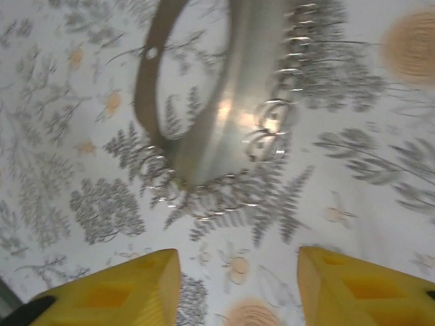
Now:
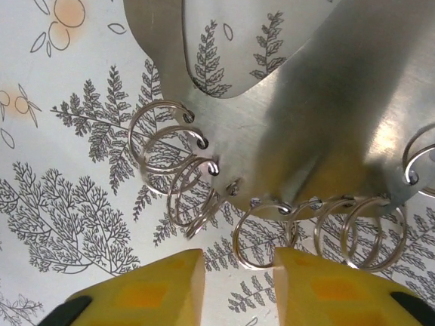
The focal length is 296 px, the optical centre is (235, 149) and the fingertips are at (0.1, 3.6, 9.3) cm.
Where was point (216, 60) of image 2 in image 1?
[173, 111]
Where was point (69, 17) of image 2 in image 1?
[113, 103]
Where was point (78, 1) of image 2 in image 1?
[117, 96]
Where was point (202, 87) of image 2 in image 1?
[166, 136]
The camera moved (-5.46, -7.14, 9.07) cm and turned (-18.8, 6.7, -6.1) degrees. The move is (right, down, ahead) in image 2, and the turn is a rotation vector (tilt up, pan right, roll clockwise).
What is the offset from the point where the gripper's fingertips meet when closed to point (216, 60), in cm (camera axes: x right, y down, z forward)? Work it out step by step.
In image 1: (173, 111)
Lens distortion: small
With the camera's turn undone = (173, 111) rotated by (18.8, -6.7, 6.1) degrees = (137, -9)
Shift in x = 137 - 216 = -79 px
Pixels from centre = 137 - 235 = -98 px
Depth = (focal length * move right - pixels from centre * move ahead) / shift = (296 * (-5.46) - (-98) * 9.07) / (-79) = (-1616.16 - (-888.86)) / (-79) = -727.3 / (-79) = 9.2 cm
Right of the camera = (x - centre x) * depth / focal length = (216 - 235) * 9.2 / 296 = -0.6 cm
Down from the camera = (y - centre y) * depth / focal length = (60 - 149) * 9.2 / 296 = -2.8 cm
From the fingertips = (right, down, depth) - fingertips = (-0.6, -2.8, 9.2) - (0.1, 3.6, 9.3) = (-0.7, -6.4, -0.1) cm
Is that point where the fingertips would close? no
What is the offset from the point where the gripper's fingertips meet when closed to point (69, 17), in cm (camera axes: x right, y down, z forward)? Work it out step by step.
In image 1: (113, 103)
Lens distortion: small
With the camera's turn undone = (113, 103) rotated by (18.8, -6.7, 6.1) degrees = (63, -31)
Shift in y = -31 - 17 = -48 px
Pixels from centre = -31 - 149 = -180 px
Depth = (focal length * move down - pixels from centre * move ahead) / shift = (296 * (-7.14) - (-180) * 9.07) / (-48) = (-2113.44 - (-1632.6)) / (-48) = -480.84 / (-48) = 10.0 cm
Right of the camera = (x - centre x) * depth / focal length = (69 - 235) * 10.0 / 296 = -5.6 cm
Down from the camera = (y - centre y) * depth / focal length = (17 - 149) * 10.0 / 296 = -4.5 cm
From the fingertips = (right, down, depth) - fingertips = (-5.6, -4.5, 10.0) - (0.1, 3.6, 9.3) = (-5.7, -8.1, 0.7) cm
Is that point where the fingertips would close? no
